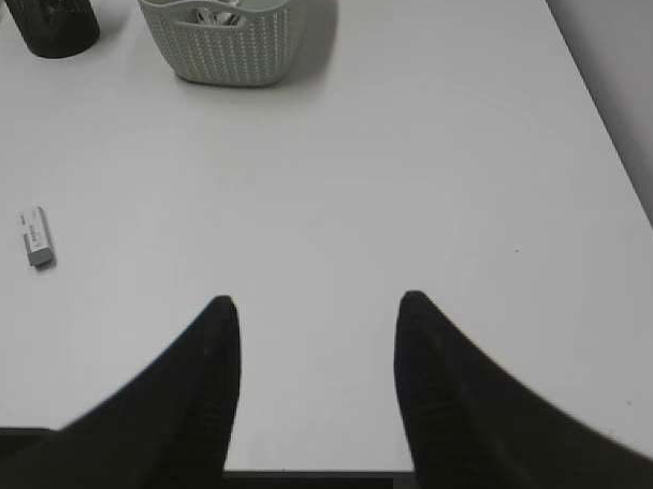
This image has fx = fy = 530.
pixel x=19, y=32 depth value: 588 millimeters.
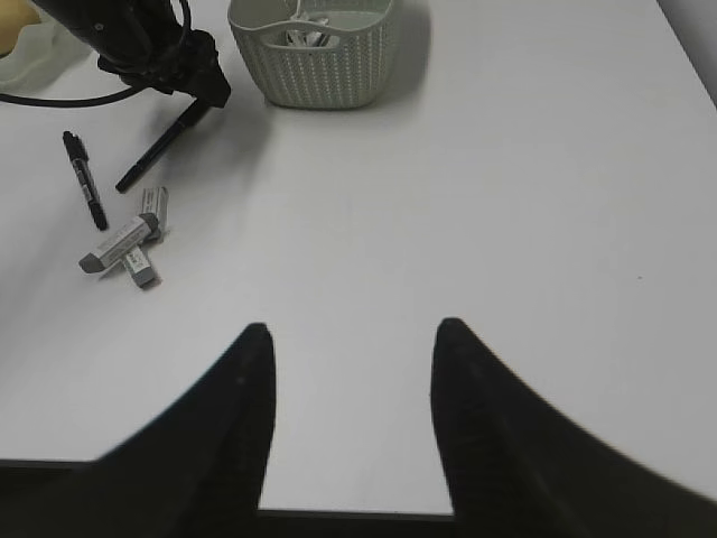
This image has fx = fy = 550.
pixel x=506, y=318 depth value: 383 millimeters.
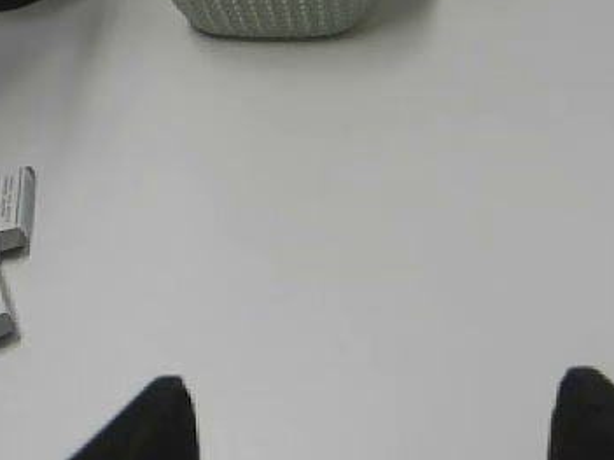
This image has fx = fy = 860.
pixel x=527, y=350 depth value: 372 millimeters.
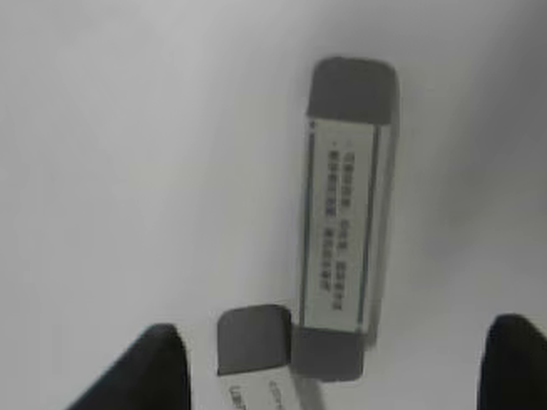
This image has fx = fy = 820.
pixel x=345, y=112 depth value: 149 millimeters.
